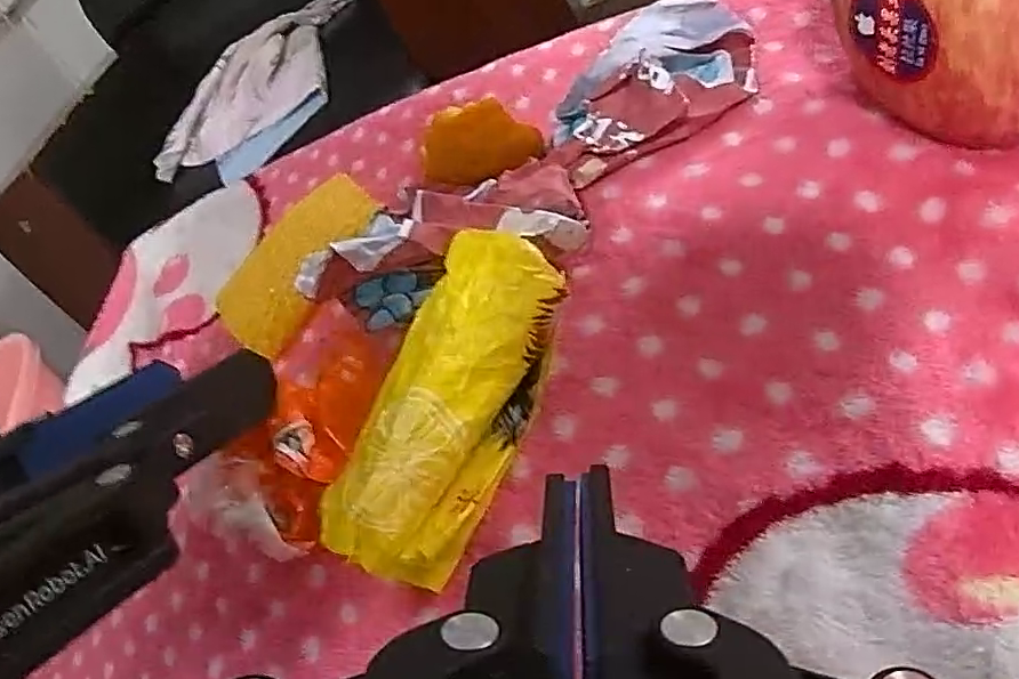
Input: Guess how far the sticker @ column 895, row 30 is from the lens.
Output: 15.4 cm.
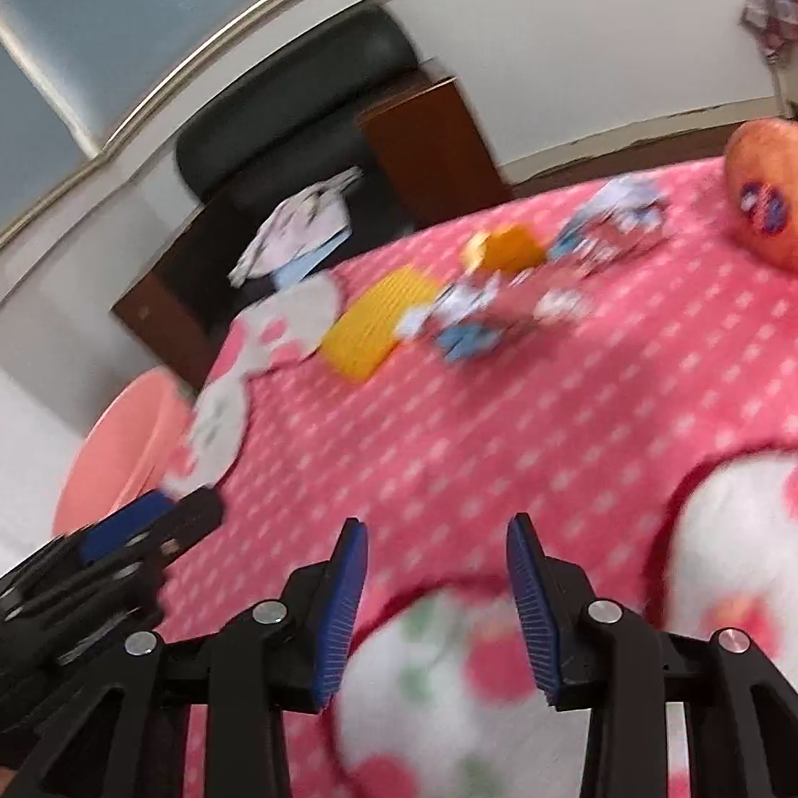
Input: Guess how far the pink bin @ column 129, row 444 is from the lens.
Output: 43.7 cm.
